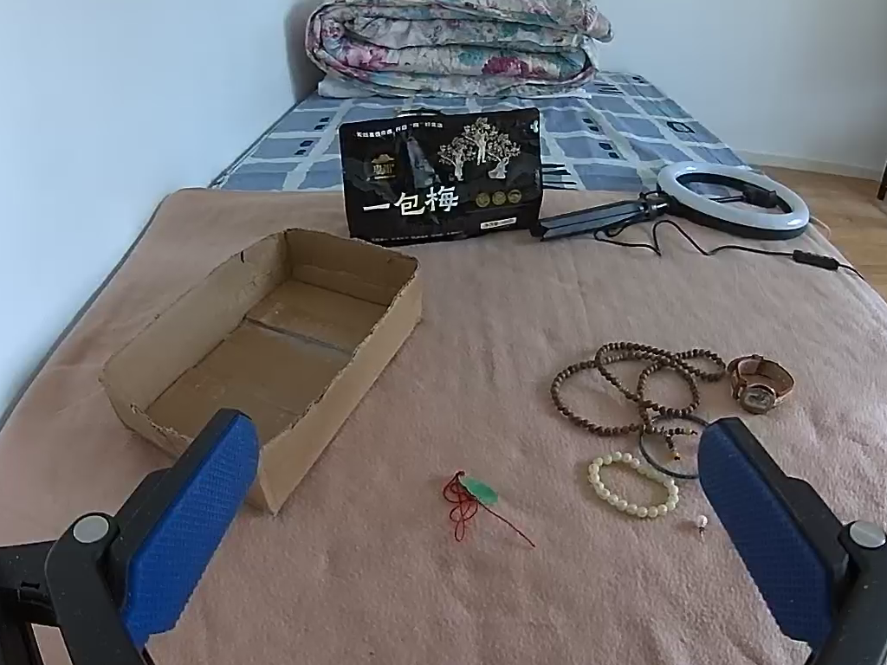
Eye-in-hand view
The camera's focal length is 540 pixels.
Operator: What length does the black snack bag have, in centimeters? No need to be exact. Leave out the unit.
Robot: 23
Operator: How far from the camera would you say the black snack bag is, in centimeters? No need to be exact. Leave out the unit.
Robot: 60
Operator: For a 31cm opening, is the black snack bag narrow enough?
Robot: yes
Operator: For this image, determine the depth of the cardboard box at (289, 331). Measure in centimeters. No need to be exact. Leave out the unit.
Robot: 47
